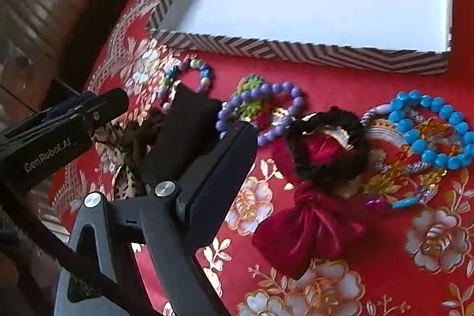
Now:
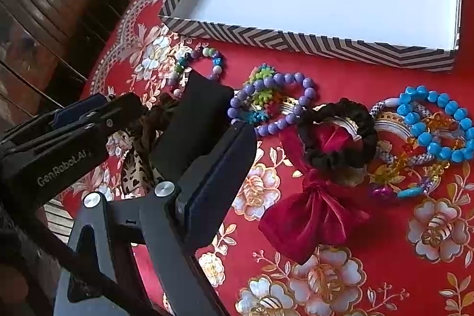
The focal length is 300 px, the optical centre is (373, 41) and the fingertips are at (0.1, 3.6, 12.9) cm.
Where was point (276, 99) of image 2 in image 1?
[265, 109]
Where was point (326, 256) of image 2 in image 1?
[323, 269]
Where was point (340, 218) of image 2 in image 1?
[333, 231]
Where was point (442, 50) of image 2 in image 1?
[434, 52]
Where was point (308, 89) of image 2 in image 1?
[297, 99]
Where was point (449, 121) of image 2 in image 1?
[444, 126]
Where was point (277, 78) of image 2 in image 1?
[265, 89]
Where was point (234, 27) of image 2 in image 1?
[220, 38]
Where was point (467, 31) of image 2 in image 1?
[459, 32]
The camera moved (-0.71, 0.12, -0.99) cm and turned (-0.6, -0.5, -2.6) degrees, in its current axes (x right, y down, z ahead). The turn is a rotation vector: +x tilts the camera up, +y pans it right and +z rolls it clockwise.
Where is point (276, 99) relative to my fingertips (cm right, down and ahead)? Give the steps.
In image 1: (265, 109)
Lens distortion: too large to triangulate
Depth ≈ 24.8 cm
Right of the camera ≈ -8.4 cm
Down from the camera ≈ 5.0 cm
From the fingertips = (right, down, depth) - fingertips = (-8.4, 5.0, 24.8) - (0.1, 3.6, 12.9) = (-8.5, 1.4, 11.9) cm
Would closing now pinch that exact spot? no
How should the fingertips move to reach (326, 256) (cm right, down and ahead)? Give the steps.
In image 1: (323, 269)
Lens distortion: too large to triangulate
Depth ≈ 17.8 cm
Right of the camera ≈ -3.4 cm
Down from the camera ≈ 15.8 cm
From the fingertips = (right, down, depth) - fingertips = (-3.4, 15.8, 17.8) - (0.1, 3.6, 12.9) = (-3.5, 12.2, 4.9) cm
Would closing now pinch that exact spot? no
